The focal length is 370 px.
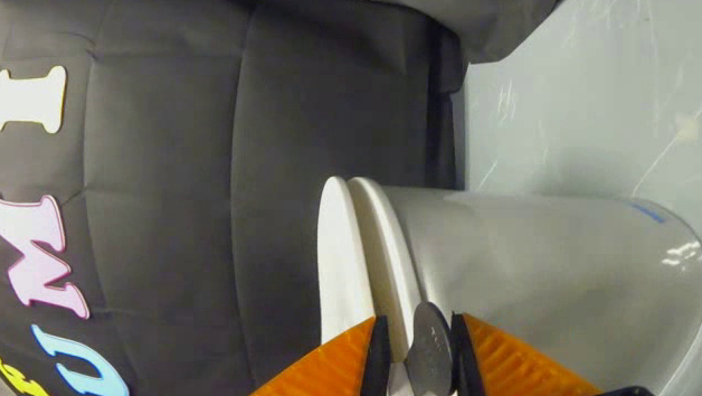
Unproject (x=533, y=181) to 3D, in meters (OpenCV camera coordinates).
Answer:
(0.293, -0.027, 0.539)

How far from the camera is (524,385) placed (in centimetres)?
8.4

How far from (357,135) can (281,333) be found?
1.670 feet

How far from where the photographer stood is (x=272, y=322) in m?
0.732

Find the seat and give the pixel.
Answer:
[383, 262]

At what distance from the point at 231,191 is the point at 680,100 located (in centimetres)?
71.0

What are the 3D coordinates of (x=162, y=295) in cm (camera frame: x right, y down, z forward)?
(-41.2, 24.3, 68.9)

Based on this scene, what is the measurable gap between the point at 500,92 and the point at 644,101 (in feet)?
1.188

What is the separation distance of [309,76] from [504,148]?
413mm

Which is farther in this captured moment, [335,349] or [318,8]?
[318,8]

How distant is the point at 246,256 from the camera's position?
0.696 metres

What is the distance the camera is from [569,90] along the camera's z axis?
0.439m

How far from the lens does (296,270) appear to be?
0.722 metres

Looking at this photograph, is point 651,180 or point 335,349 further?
point 651,180

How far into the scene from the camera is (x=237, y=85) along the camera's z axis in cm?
65.1

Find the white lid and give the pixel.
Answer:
[338, 256]

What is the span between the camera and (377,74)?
28.65 inches

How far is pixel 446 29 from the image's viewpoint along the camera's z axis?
2.536 ft

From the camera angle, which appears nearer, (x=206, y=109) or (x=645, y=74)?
(x=645, y=74)
